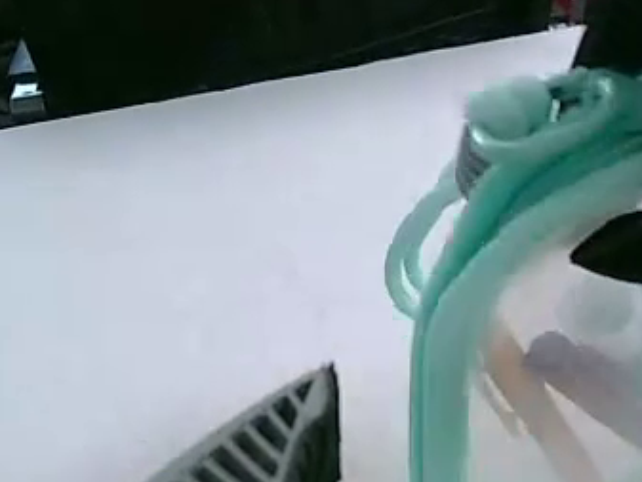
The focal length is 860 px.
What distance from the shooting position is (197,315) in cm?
39.4

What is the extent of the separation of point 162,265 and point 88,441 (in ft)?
0.335

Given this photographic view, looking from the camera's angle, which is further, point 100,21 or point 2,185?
point 100,21

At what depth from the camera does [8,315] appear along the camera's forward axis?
40.9cm

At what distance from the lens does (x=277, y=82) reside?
1.809 feet

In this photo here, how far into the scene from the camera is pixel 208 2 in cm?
62.2

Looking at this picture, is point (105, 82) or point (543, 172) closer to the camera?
point (543, 172)

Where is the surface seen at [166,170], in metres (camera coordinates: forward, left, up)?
(0.487, 0.086, 0.039)

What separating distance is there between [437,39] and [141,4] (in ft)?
0.752

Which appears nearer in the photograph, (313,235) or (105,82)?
(313,235)

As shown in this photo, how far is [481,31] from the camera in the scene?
0.688 meters

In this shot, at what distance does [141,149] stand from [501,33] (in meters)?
0.331

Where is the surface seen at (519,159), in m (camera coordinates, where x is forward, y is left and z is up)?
(0.164, -0.039, 0.016)

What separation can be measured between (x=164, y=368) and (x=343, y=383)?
3.04 inches

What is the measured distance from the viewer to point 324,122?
1.672ft

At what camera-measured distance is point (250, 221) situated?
1.453 ft

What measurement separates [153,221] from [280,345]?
0.118 meters

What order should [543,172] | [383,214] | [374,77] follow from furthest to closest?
[374,77], [383,214], [543,172]

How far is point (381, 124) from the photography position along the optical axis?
19.75 inches

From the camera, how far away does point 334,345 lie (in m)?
0.370

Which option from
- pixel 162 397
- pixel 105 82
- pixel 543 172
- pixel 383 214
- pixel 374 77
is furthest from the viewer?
pixel 105 82

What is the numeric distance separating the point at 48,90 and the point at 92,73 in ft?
0.149

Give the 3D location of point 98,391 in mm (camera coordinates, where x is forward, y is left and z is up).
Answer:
(366, 91, -62)
